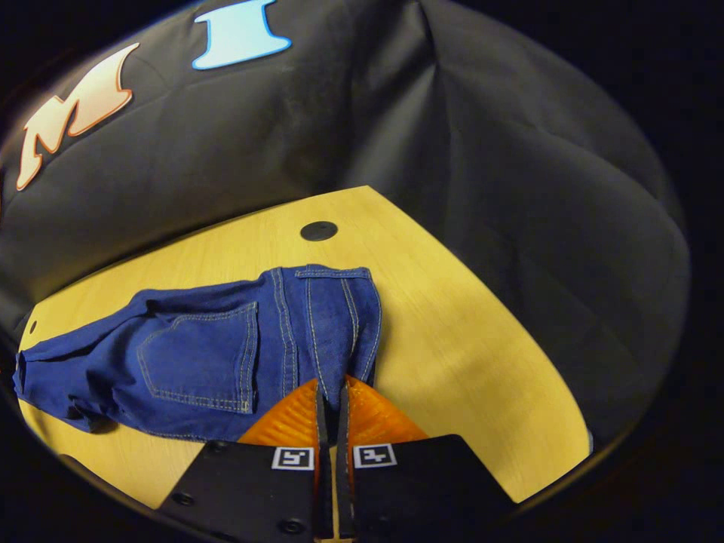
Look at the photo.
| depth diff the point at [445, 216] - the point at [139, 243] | 27 cm |
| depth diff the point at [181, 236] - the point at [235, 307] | 16 cm |
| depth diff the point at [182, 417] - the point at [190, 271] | -17 cm |
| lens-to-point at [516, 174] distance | 37 cm |
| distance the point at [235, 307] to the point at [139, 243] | 34 cm |
